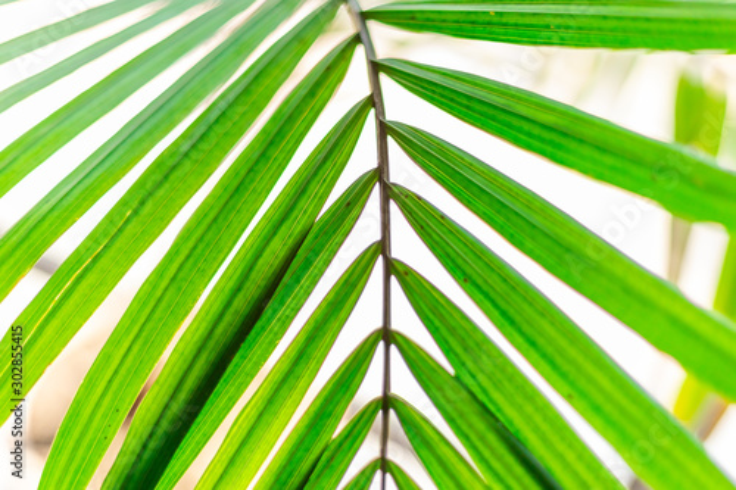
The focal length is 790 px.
**Tell me the distance between the green palm leaf at (289, 384) and the spot at pixel (136, 356). (Unit: centimetres)**
7.9 centimeters

**how far away is the dark green leaflet at (502, 387) from the spot at pixel (331, 222)
(Unit: centimetres)**
12.3 centimeters

**How far does the camera sit from the green palm leaf at (289, 384) (centimetres)?**
41.2 centimeters

**What's the depth to the dark green leaflet at (502, 387) (centimetres)?**
36.2 centimeters

**How far away from the viewer does the spot at pixel (253, 180) sit (centimetres)?**
38.4 centimeters

**Taking depth into account, what's the distance between the spot at pixel (121, 258) and the spot at pixel (253, 180) (centimetres)?**
7.2 centimeters

